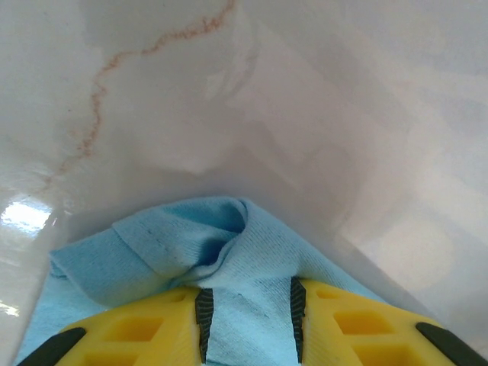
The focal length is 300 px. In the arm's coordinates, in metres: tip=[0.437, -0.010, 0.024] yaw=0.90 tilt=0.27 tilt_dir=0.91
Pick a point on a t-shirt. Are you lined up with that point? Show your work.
T-shirt: pixel (244, 259)
Where the gripper would land: (249, 294)
Gap right in the image ≈ -0.002 m
Gap up in the image ≈ 0.019 m
Image right, in the arm's axes = (cos(yaw), sin(yaw)) = (cos(0.90), sin(0.90)) = (0.622, 0.783)
Image up, in the arm's axes = (-sin(yaw), cos(yaw)) = (-0.783, 0.622)
Move = gap right × image right + gap up × image up = -0.002 × (0.622, 0.783) + 0.019 × (-0.783, 0.622) = (-0.016, 0.010) m
Target = tip + move = (0.437, -0.010) + (-0.016, 0.010) = (0.421, 0.000) m
Distance to move = √((-0.016)² + 0.010²) = 0.019 m
Lined up (within 0.02 m)? 0.019 < 0.02, so yes
